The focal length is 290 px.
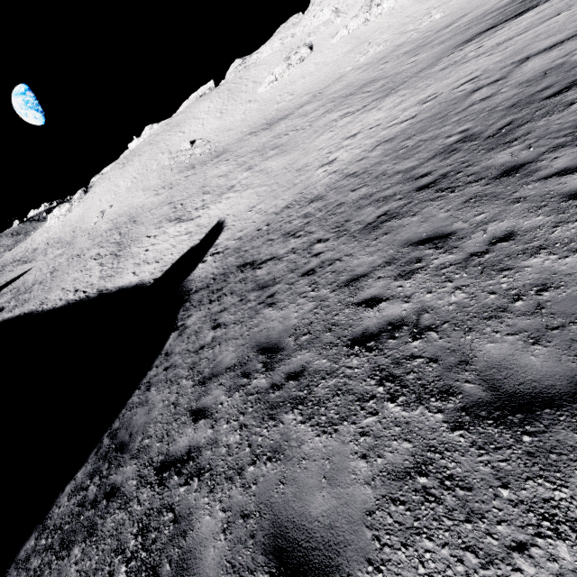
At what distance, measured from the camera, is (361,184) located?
12.5 meters

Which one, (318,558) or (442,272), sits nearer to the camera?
(318,558)

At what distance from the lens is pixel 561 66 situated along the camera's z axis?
9273mm

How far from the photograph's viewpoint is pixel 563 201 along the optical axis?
463cm

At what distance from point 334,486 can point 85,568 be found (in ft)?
13.6

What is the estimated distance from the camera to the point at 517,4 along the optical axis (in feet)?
77.2

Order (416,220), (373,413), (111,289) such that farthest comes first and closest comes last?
(111,289) → (416,220) → (373,413)

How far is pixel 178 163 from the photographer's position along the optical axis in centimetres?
5425

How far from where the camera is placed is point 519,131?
7484mm

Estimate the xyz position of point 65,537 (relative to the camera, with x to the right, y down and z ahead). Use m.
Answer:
(-3.95, 4.41, 5.10)

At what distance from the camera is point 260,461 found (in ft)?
13.1

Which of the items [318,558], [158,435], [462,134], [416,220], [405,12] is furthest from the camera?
[405,12]

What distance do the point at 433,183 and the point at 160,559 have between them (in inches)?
382

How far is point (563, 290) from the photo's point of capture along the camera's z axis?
3.46 meters

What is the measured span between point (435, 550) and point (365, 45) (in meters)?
59.9

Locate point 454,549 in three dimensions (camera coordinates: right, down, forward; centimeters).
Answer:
(128, 200, 221)

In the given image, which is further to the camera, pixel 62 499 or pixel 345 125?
pixel 345 125

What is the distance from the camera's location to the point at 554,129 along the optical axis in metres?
6.56

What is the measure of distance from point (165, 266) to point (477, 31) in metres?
32.2

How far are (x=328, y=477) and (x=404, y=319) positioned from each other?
2592 mm

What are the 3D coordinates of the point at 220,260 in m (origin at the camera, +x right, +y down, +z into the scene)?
(-4.53, -1.89, 19.19)

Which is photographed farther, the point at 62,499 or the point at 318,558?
the point at 62,499

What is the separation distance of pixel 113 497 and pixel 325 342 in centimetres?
482
